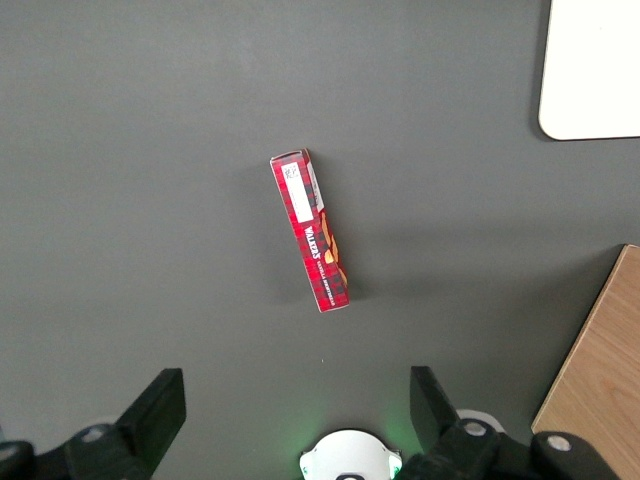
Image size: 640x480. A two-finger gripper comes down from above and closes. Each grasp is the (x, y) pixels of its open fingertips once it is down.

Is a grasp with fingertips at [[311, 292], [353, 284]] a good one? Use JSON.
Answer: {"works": false, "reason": "off_balance"}

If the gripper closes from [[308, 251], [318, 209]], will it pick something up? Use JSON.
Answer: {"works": false, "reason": "too_narrow"}

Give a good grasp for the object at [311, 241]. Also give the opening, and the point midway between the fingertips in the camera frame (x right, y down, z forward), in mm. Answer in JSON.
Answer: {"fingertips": [[292, 238], [335, 226]], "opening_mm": 64, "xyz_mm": [-12, -18, 552]}

